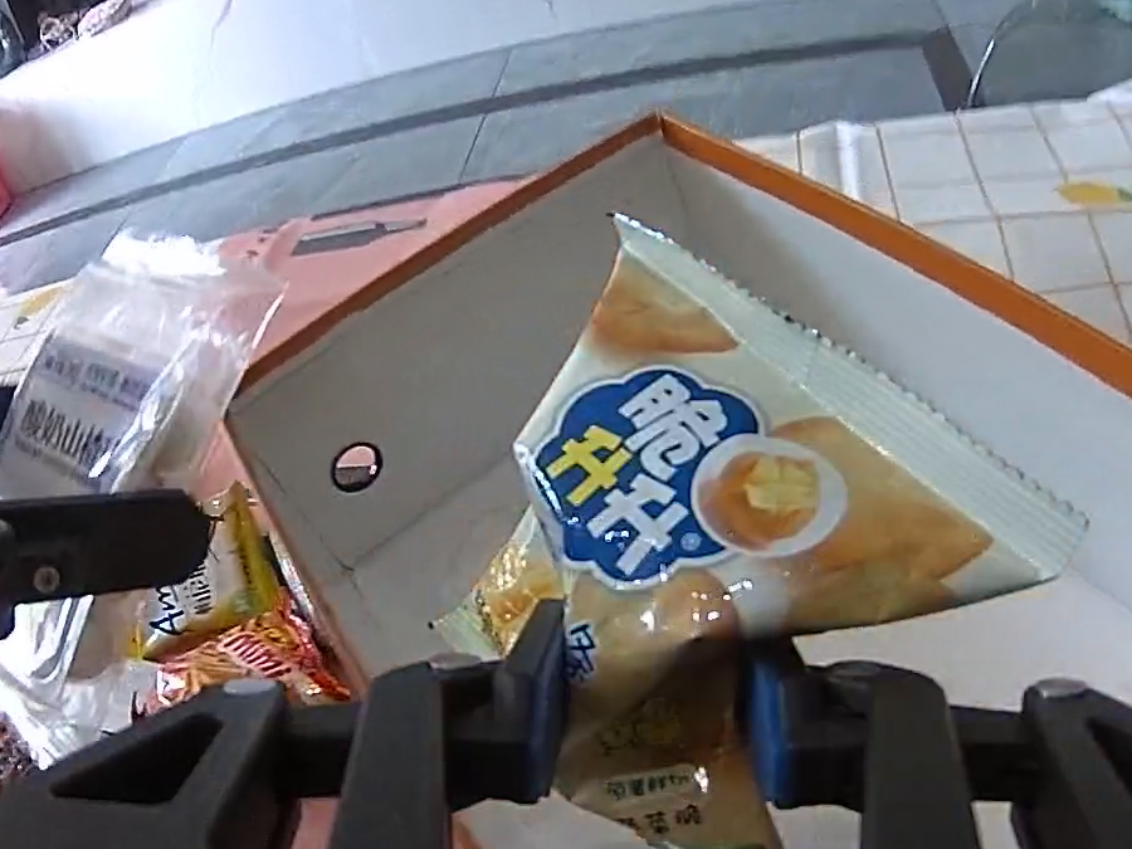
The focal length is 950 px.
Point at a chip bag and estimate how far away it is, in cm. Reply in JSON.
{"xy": [723, 482], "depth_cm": 12.3}
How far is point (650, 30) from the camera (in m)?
1.641
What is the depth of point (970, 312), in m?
0.291
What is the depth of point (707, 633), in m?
0.112
